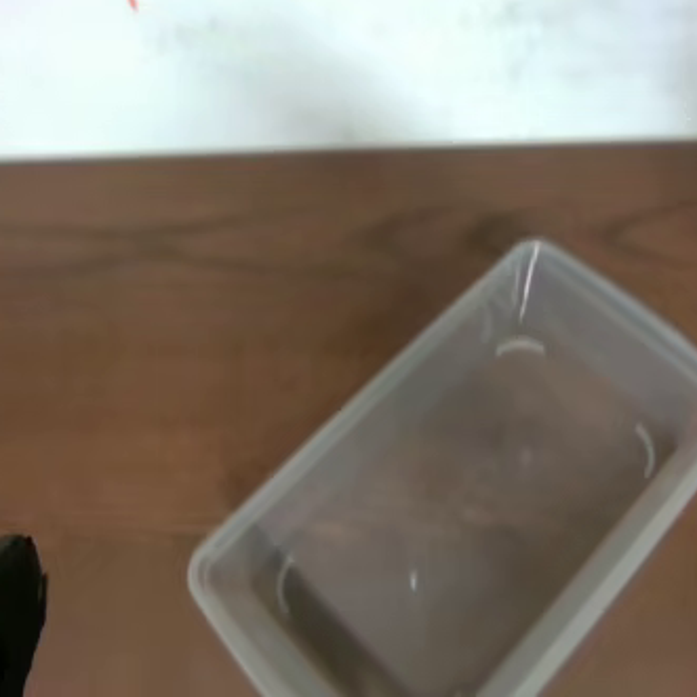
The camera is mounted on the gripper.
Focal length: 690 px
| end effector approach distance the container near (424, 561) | 0.283 metres |
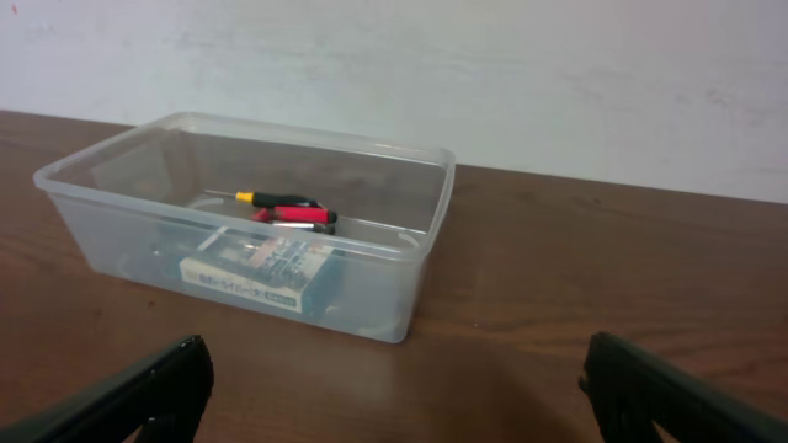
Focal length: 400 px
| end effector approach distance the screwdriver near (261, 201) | 0.344 metres |
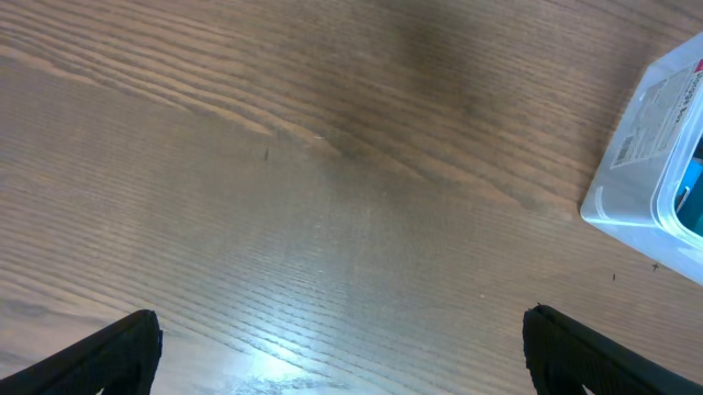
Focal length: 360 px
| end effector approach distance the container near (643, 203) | 0.140 metres |
